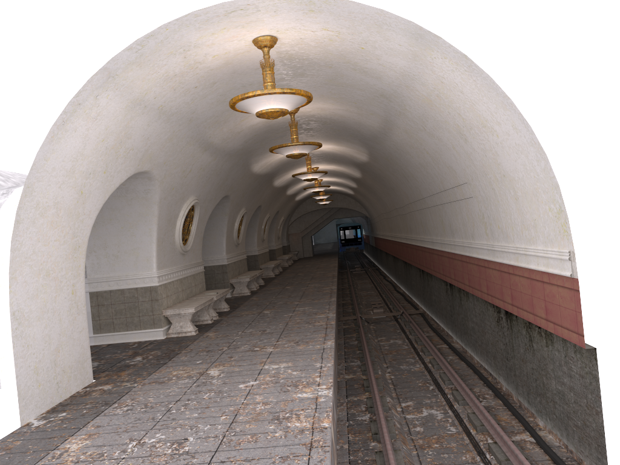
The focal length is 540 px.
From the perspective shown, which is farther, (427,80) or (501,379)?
(501,379)

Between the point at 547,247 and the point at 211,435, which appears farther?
the point at 547,247

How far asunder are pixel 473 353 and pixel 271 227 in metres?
18.3

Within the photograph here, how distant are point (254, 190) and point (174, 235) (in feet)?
22.0

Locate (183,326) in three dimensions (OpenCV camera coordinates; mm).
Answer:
(-2330, 1719, 9865)

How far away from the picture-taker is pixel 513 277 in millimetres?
7074

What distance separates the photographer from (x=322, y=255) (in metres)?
36.1

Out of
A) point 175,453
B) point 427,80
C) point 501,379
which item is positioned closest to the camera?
point 175,453

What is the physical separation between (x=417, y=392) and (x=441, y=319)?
4.90 meters

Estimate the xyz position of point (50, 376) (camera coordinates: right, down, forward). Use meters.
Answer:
(-2.91, 1.62, 6.03)

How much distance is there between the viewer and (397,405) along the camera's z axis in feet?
27.2

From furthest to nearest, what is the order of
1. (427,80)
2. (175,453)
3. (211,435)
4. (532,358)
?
1. (532,358)
2. (427,80)
3. (211,435)
4. (175,453)

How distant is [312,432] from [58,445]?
2.27 m

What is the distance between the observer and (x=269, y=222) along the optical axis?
968 inches

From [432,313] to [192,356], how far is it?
8.59 metres

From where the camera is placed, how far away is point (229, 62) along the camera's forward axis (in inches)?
273

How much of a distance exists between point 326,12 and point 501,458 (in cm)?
506

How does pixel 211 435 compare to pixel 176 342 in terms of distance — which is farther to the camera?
pixel 176 342

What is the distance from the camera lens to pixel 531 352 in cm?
693

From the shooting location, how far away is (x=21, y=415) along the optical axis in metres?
5.44

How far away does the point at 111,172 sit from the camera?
23.4 ft

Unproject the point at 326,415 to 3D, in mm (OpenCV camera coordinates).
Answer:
(150, 1651, 4841)

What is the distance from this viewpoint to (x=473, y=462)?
20.1 feet
